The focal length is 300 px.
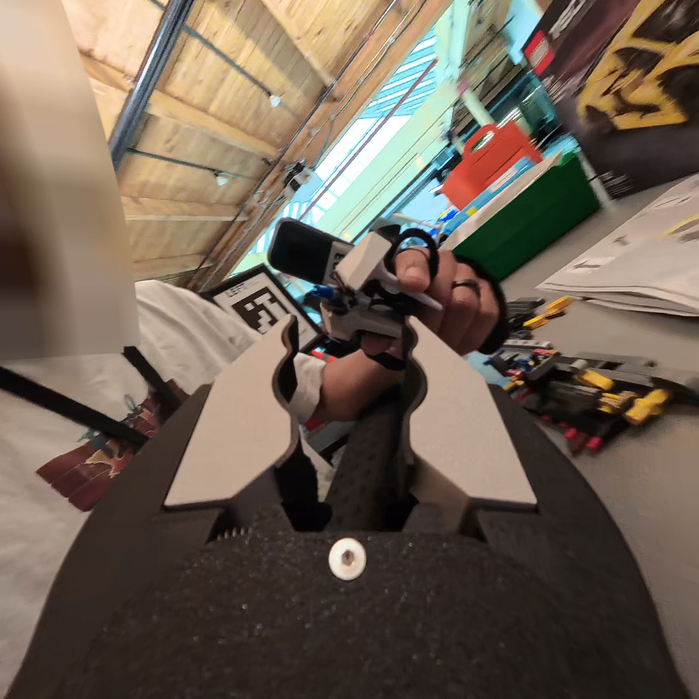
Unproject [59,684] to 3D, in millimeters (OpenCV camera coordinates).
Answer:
(-39, 45, 41)

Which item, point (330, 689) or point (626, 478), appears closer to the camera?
point (330, 689)

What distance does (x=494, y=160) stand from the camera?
125.6cm

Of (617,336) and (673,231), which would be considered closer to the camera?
(617,336)

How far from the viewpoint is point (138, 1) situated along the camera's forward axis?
224.3 cm

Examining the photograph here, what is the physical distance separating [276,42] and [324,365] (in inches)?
176.15

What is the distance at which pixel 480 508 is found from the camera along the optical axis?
61 millimetres

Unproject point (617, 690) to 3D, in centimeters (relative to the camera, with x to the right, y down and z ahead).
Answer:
(3.3, 4.2, 3.7)

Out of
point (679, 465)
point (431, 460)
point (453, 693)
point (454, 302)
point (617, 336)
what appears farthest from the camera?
point (617, 336)

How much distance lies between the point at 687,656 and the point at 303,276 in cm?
28.2

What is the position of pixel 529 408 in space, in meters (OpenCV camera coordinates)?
(0.138, 0.045, 0.232)

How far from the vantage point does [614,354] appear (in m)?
0.222

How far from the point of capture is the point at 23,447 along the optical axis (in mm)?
227

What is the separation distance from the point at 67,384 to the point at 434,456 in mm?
333

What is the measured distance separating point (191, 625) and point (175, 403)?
1.037 feet

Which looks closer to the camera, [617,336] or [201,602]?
[201,602]

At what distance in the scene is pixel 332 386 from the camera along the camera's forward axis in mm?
466

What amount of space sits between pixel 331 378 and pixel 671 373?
1.220 feet

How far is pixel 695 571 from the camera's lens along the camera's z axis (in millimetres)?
110

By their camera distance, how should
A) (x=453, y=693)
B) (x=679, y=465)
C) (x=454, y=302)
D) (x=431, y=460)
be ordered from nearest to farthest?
(x=453, y=693), (x=431, y=460), (x=679, y=465), (x=454, y=302)

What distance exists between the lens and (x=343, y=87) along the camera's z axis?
4.462 metres

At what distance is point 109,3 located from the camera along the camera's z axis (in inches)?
84.12

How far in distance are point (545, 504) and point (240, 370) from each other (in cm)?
8.8
